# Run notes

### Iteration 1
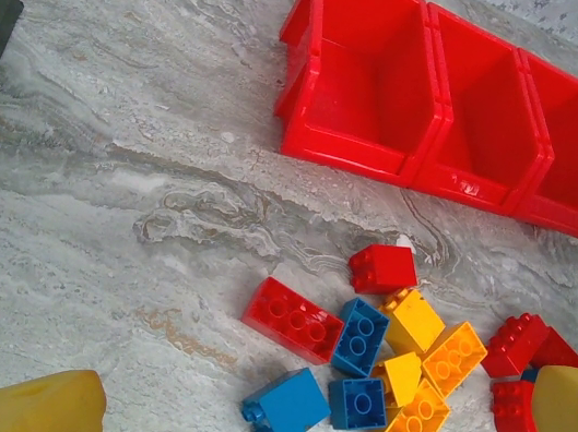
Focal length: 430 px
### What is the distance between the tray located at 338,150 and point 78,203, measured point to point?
about 7.5 in

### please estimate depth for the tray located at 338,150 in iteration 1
about 13.5 in


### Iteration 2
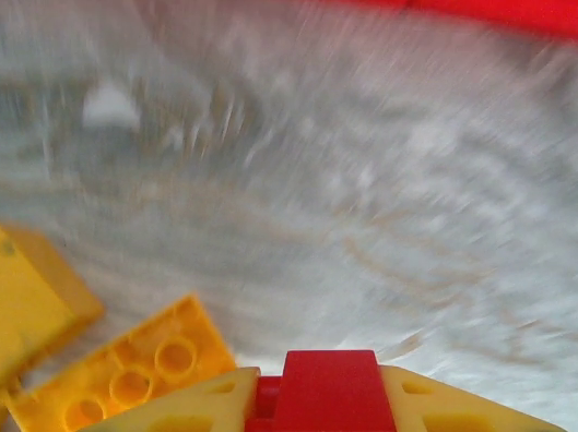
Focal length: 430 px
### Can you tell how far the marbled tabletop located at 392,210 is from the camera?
about 7.0 in


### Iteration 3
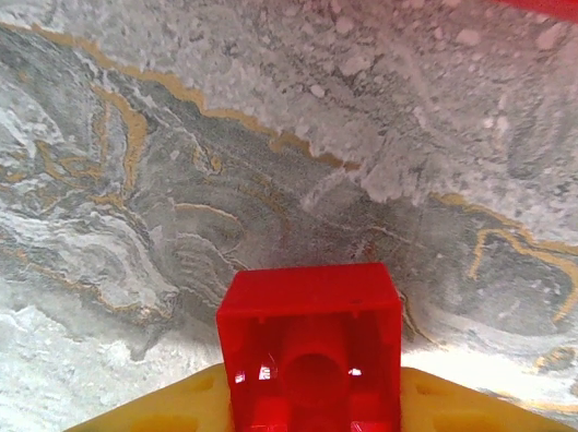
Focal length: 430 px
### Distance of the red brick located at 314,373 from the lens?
about 2.9 in

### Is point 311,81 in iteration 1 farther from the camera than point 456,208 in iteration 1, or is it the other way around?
point 456,208 in iteration 1

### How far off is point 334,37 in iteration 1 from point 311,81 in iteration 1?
about 6.2 in


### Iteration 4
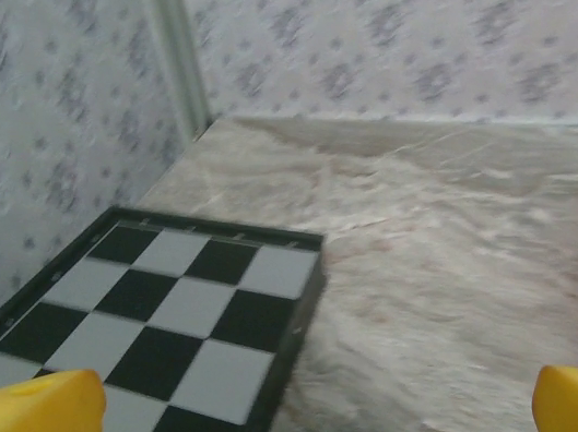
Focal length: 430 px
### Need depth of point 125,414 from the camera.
about 8.2 in

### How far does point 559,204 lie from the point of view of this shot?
about 14.0 in

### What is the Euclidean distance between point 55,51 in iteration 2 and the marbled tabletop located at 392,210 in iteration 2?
about 5.8 in

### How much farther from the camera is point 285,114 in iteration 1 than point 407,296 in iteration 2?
7.6 in

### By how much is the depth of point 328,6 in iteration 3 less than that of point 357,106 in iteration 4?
18.3 in

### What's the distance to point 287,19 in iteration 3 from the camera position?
about 3.4 in

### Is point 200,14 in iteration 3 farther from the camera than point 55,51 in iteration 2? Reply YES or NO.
NO

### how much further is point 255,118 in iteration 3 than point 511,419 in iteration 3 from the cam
about 1.1 in

